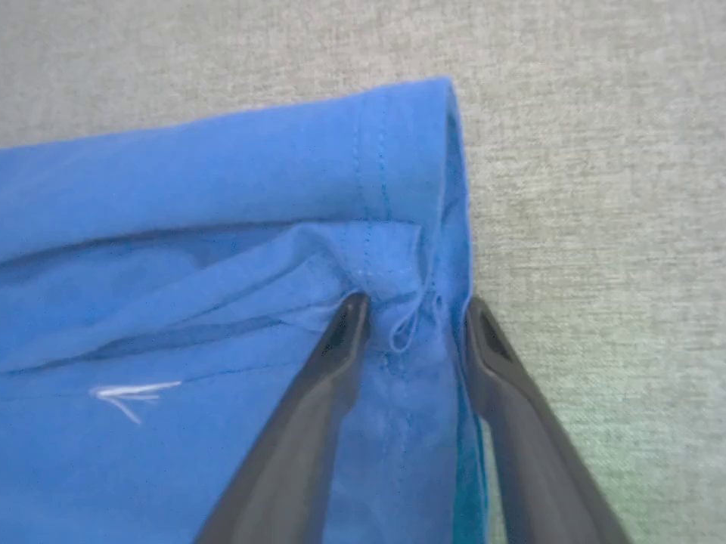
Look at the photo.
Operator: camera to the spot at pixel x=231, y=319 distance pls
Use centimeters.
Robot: About 11.2 cm.
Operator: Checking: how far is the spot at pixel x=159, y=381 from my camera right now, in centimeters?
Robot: About 11.7 cm.
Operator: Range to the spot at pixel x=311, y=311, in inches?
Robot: About 4.2 in.
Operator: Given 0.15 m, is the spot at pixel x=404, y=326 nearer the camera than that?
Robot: Yep.
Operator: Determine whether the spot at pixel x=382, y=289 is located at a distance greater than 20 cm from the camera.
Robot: Nope.
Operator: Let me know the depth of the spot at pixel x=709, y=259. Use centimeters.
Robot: About 8.1 cm.
